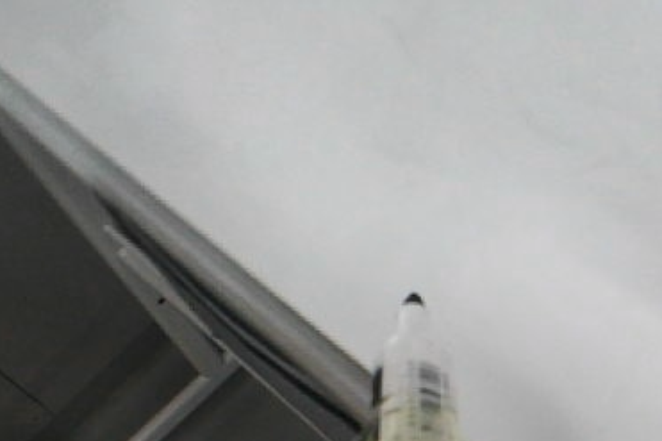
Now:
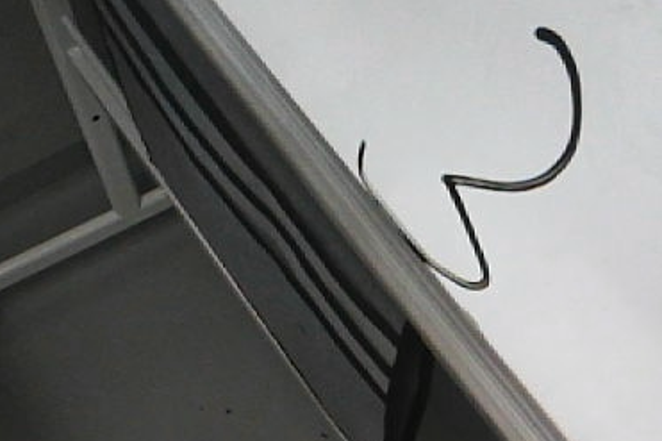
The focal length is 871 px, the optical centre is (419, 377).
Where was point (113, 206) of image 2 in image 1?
[199, 371]
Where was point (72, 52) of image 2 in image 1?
[121, 253]
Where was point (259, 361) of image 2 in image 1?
out of view
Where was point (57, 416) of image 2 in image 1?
out of view
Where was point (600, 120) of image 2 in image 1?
[613, 283]
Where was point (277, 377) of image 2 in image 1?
out of view
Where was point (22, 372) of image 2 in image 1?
out of view
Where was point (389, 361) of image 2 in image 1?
out of view
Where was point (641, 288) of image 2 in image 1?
out of view
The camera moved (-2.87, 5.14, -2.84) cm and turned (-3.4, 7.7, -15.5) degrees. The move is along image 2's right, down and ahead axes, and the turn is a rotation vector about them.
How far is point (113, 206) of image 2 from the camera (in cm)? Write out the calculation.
In image 1: (199, 371)
Lens distortion: small
With the camera's turn undone = (199, 371) rotated by (3.4, -7.7, 15.5) degrees = (87, 241)
Parallax in y = 241 - 206 = 35 px
Pixels from centre = 241 - 377 = -136 px
Depth = (focal length * move down - pixels from centre * move ahead) / parallax = (871 * 5.14 - (-136) * (-2.84)) / 35 = (4476.94 - 386.24) / 35 = 4090.7 / 35 = 116.9 cm
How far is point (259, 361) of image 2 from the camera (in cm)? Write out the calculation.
In image 1: out of view, so can't triangulate
Depth by eye ≈ 120.2 cm
